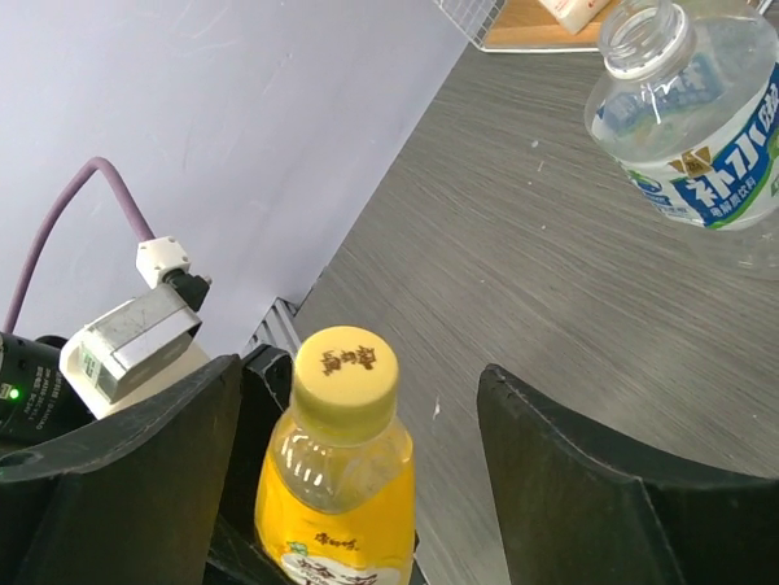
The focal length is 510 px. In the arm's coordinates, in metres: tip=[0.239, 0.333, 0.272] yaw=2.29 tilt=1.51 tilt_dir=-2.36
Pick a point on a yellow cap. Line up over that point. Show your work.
Yellow cap: at (345, 379)
Where the gripper would land: (356, 372)
Error right in the picture ≈ 0.000 m
Error up in the picture ≈ -0.004 m
Picture right, in the arm's axes = (cos(yaw), sin(yaw)) = (cos(2.29), sin(2.29)) = (-0.659, 0.752)
Picture up, in the arm's axes = (-sin(yaw), cos(yaw)) = (-0.752, -0.659)
Move = error right × picture right + error up × picture up = 0.000 × (-0.659, 0.752) + (-0.004) × (-0.752, -0.659) = (0.003, 0.003) m
Target = tip + move = (0.239, 0.333) + (0.003, 0.003) = (0.242, 0.336) m
Length of the move = √(0.003² + 0.003²) = 0.004 m
Lined up before the move (within 0.02 m)? 0.004 < 0.02, so yes
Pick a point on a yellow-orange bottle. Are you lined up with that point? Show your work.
Yellow-orange bottle: at (336, 489)
Where the gripper would land: (356, 372)
Error right in the picture ≈ -0.030 m
Error up in the picture ≈ -0.024 m
Picture right, in the arm's axes = (cos(yaw), sin(yaw)) = (cos(2.29), sin(2.29)) = (-0.659, 0.752)
Picture up, in the arm's axes = (-sin(yaw), cos(yaw)) = (-0.752, -0.659)
Move = error right × picture right + error up × picture up = -0.030 × (-0.659, 0.752) + (-0.024) × (-0.752, -0.659) = (0.038, -0.007) m
Target = tip + move = (0.239, 0.333) + (0.038, -0.007) = (0.277, 0.326) m
Length of the move = √(0.038² + (-0.007)²) = 0.039 m
Lined up (within 0.02 m)? 0.039 ≥ 0.02, so no
